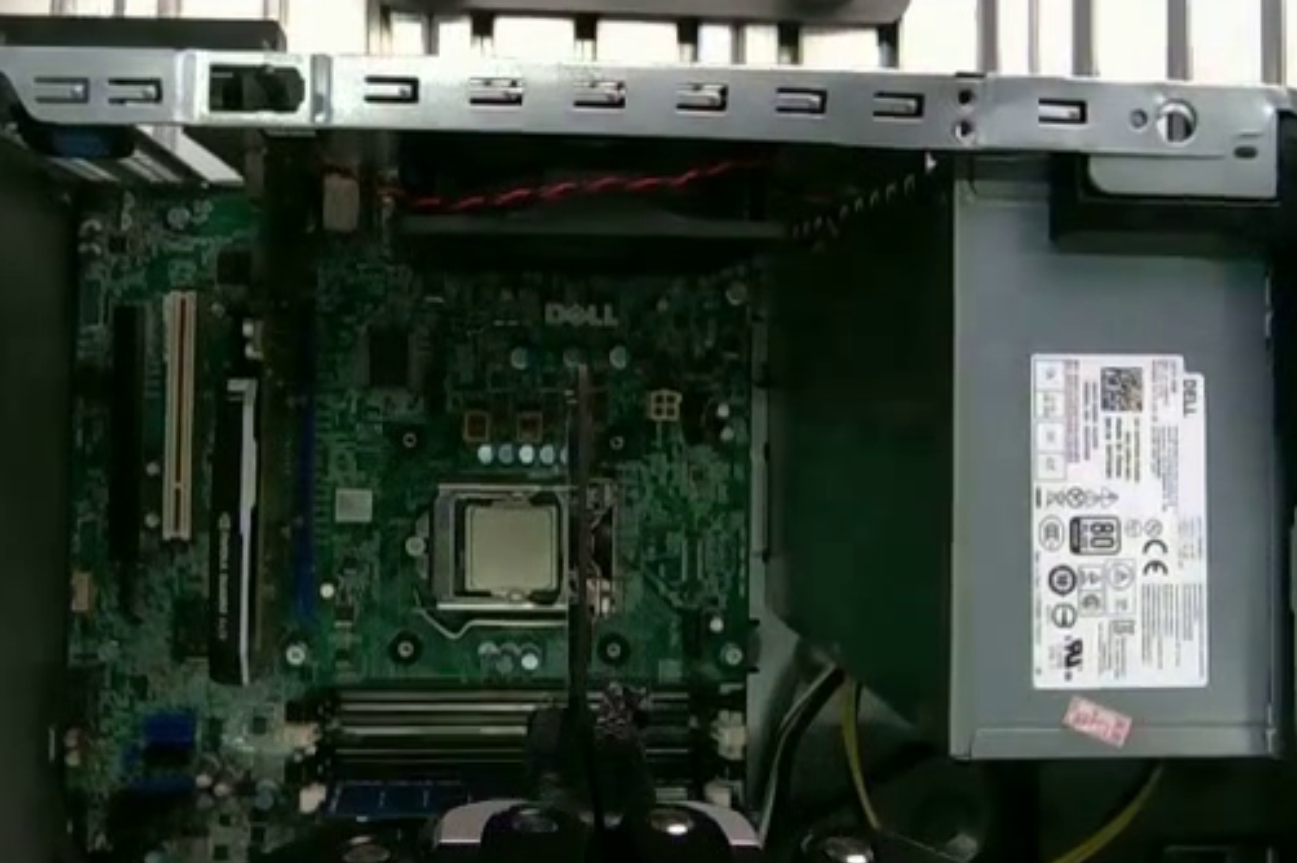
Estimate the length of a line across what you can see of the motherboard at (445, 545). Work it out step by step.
Real size ≈ 24.3 cm
Endpoints: (73, 533), (747, 556)
Size in pixels = √((747 - 73)² + (556 - 533)²) = 674 px
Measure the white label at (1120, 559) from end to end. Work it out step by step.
Real size ≈ 7.7 cm
Endpoints: (1120, 357), (1120, 688)
Size in pixels = 688 - 357 = 331 px
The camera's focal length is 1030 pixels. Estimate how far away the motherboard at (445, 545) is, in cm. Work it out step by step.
Distance from the camera = focal length × real size / size in pixels = 1030 × 24.3 / 674 = 37.1 cm
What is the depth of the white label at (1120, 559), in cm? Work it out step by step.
Distance from the camera = focal length × real size / size in pixels = 1030 × 7.7 / 331 = 24.0 cm
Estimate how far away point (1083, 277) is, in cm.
23.9
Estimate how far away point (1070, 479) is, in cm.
23.8
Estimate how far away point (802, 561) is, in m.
0.34
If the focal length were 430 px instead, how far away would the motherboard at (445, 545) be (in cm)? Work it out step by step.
Distance from the camera = focal length × real size / size in pixels = 430 × 24.3 / 674 = 15.5 cm
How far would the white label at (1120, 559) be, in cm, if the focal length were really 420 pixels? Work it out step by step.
Distance from the camera = focal length × real size / size in pixels = 420 × 7.7 / 331 = 9.8 cm
